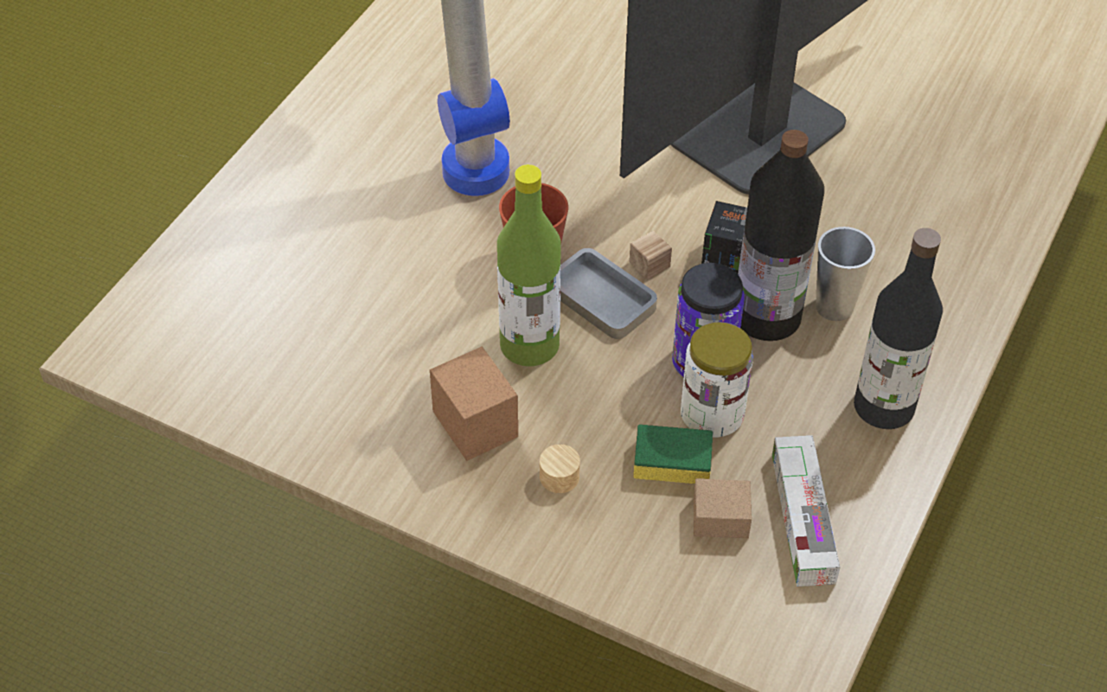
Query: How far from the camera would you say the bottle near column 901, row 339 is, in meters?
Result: 1.95
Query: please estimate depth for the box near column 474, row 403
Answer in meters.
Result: 1.99
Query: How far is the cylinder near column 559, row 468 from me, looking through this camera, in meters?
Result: 2.00
